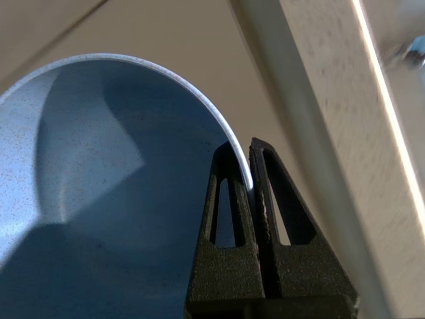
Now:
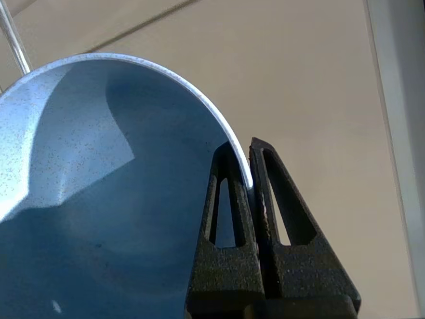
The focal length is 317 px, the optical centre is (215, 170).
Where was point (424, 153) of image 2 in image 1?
[299, 119]
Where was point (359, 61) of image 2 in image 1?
[229, 45]
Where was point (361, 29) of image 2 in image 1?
[223, 16]
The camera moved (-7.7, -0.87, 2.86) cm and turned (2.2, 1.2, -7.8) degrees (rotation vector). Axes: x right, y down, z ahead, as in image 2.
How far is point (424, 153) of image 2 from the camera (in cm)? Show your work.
Match in image 1: (299, 119)
Lens distortion: too large to triangulate
Depth by eye ≈ 20.4 cm
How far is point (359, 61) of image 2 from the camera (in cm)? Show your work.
Match in image 1: (229, 45)
Lens distortion: small
Without the rotation = (229, 45) rotated by (-2.2, -1.2, 7.8) degrees = (238, 62)
Shift in x = 238 - 359 = -121 px
Pixels from centre = 238 - 215 = 23 px
Depth = (focal length * move right - pixels from centre * move ahead) / shift = (317 * (-7.7) - 23 * 2.86) / (-121) = (-2440.9 - 65.78) / (-121) = -2506.68 / (-121) = 20.7 cm
